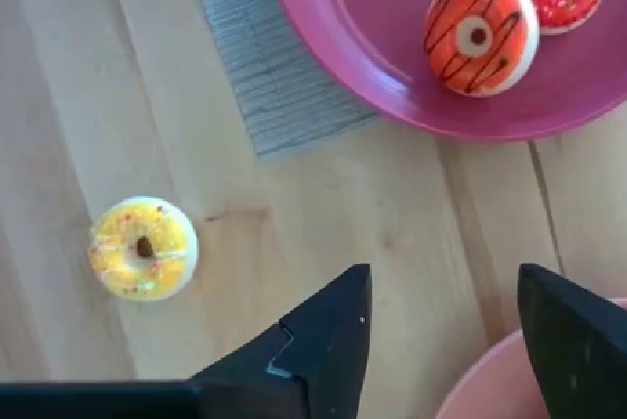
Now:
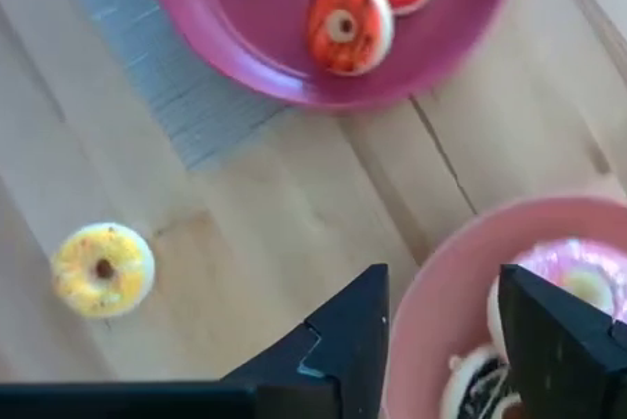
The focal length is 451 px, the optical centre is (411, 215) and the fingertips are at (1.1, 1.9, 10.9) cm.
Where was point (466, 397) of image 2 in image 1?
out of view
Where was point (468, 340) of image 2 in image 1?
out of view
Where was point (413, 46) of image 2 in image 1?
[552, 79]
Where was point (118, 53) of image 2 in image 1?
[210, 7]
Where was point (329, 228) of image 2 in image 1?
[395, 260]
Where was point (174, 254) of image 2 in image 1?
[222, 246]
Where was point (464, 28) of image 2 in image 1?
[621, 71]
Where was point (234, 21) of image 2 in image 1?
[347, 4]
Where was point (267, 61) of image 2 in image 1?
[373, 56]
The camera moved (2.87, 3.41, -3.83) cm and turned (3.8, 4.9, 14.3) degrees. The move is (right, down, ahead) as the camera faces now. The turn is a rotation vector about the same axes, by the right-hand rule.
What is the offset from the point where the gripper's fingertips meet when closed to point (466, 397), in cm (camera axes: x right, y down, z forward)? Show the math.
In image 1: out of view, so can't triangulate
Estimated depth ≈ 22.8 cm
Right of the camera = (x - centre x) * depth / focal length = (466 - 411) * 22.8 / 451 = 2.8 cm
Down from the camera = (y - centre y) * depth / focal length = (397 - 215) * 22.8 / 451 = 9.2 cm
From the fingertips = (right, down, depth) - fingertips = (2.8, 9.2, 22.8) - (1.1, 1.9, 10.9) = (1.7, 7.3, 11.9) cm
Between the fingers? no
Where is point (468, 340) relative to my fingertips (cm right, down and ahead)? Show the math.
In image 1: out of view, so can't triangulate
Estimated depth ≈ 25.0 cm
Right of the camera = (x - centre x) * depth / focal length = (468 - 411) * 25.0 / 451 = 3.2 cm
Down from the camera = (y - centre y) * depth / focal length = (340 - 215) * 25.0 / 451 = 6.9 cm
From the fingertips = (right, down, depth) - fingertips = (3.2, 6.9, 25.0) - (1.1, 1.9, 10.9) = (2.1, 5.0, 14.1) cm
Between the fingers? no
